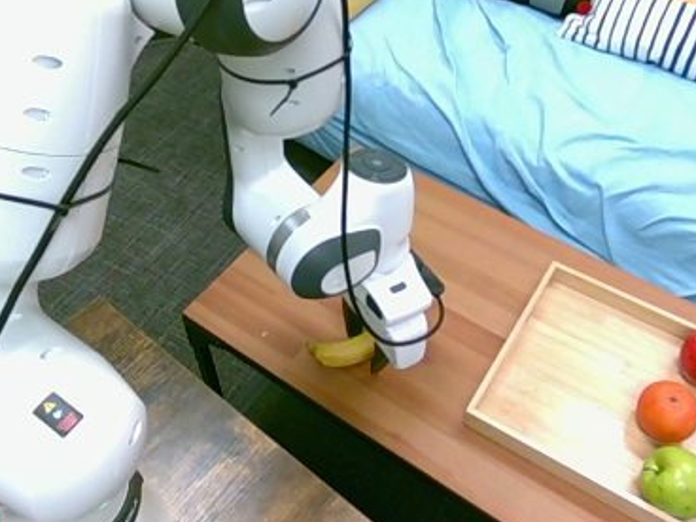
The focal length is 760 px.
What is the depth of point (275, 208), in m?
0.822
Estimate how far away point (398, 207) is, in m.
0.823
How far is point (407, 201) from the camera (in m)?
0.830
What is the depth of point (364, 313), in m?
0.976
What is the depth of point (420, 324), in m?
0.902
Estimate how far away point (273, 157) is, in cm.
79.1
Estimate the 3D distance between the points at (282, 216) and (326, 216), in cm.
4.8
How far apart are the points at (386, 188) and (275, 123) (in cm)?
20.2
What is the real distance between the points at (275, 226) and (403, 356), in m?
0.239
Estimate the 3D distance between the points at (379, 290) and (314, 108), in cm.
33.3
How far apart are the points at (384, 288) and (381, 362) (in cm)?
16.8
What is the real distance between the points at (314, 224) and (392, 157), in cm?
11.8
